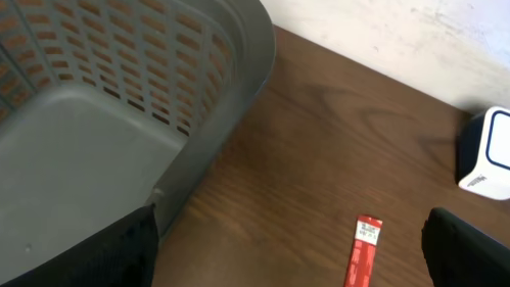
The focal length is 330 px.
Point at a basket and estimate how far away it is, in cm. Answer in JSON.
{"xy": [118, 46], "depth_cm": 33.8}
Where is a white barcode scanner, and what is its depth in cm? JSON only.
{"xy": [499, 133], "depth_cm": 49.6}
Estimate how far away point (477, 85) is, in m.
0.557
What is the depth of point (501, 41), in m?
0.480
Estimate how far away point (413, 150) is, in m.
0.540
